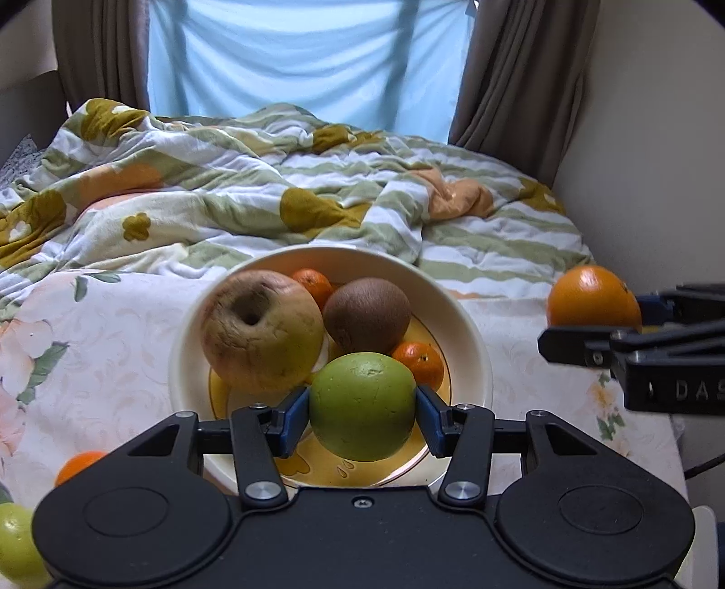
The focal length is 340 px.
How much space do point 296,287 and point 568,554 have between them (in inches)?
6.70

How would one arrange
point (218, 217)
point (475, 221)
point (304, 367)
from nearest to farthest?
1. point (304, 367)
2. point (218, 217)
3. point (475, 221)

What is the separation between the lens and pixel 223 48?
0.932m

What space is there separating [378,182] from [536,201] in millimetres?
474

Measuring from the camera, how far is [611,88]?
2.197ft

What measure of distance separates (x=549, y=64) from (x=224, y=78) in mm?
1250

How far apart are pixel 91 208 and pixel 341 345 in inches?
29.01

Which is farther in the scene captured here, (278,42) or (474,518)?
(278,42)

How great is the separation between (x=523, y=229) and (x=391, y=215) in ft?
1.161

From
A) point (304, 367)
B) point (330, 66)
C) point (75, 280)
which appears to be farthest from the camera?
point (330, 66)

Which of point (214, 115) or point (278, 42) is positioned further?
point (214, 115)

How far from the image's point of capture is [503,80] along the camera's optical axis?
89.9 cm

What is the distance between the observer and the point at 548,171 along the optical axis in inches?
42.51

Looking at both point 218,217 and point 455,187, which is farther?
point 455,187

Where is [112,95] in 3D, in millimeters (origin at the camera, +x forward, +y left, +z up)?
(835, 994, 876)

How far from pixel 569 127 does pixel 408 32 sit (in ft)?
2.270

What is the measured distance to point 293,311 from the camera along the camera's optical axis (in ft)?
0.560

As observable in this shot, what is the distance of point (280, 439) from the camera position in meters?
0.098

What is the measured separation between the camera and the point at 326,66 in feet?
3.391

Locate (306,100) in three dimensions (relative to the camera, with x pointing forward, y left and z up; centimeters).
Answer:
(113.3, 22.6, 85.6)

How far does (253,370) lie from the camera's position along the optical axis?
161 mm

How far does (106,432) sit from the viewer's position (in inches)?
6.44

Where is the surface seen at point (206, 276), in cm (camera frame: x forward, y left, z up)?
(49.1, 24.7, 6.4)
